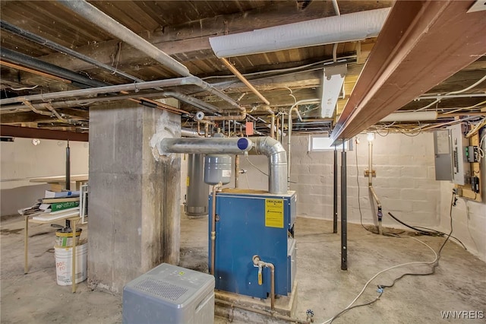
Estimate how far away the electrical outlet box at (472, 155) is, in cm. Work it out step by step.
Edges: (471, 145), (471, 162)
Physical size ~ 24.8 cm
Size in the image = 162 - 145 = 17 px
Focal length ~ 220 px
Distance from the camera = focal length * physical size / size in the image = 220 * 24.8 / 17 = 320.9 cm
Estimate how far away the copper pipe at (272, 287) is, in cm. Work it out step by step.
Edges: (269, 263), (274, 309)
Physical size ~ 38.2 cm
Size in the image = sqrt((274 - 269)**2 + (309 - 263)**2) = 46 px
Distance from the camera = focal length * physical size / size in the image = 220 * 38.2 / 46 = 182.7 cm
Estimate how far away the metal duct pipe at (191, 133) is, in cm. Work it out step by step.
Edges: (180, 133), (202, 135)
Physical size ~ 37.5 cm
Size in the image = sqrt((202 - 180)**2 + (135 - 133)**2) = 22 px
Distance from the camera = focal length * physical size / size in the image = 220 * 37.5 / 22 = 375.0 cm
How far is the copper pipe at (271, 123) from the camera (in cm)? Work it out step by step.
Edges: (268, 105), (274, 137)
Physical size ~ 38.2 cm
Size in the image = sqrt((274 - 268)**2 + (137 - 105)**2) = 33 px
Distance from the camera = focal length * physical size / size in the image = 220 * 38.2 / 33 = 254.7 cm
